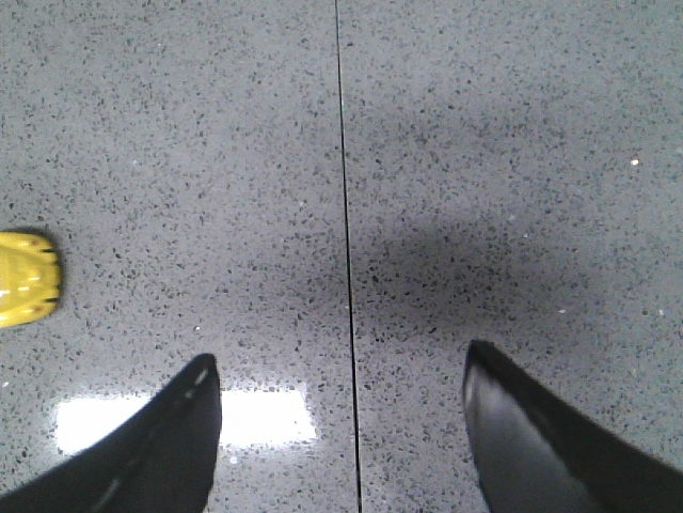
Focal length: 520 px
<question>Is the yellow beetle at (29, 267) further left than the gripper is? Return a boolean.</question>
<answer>True</answer>
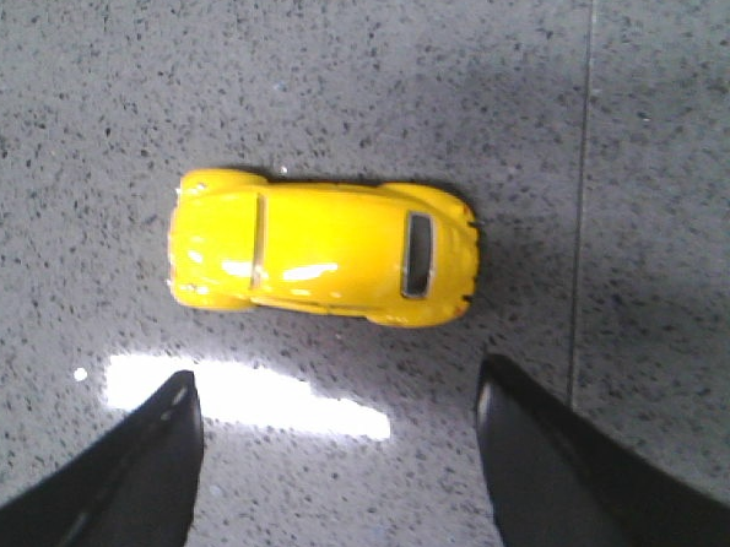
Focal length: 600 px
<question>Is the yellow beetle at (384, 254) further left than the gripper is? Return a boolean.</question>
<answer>False</answer>
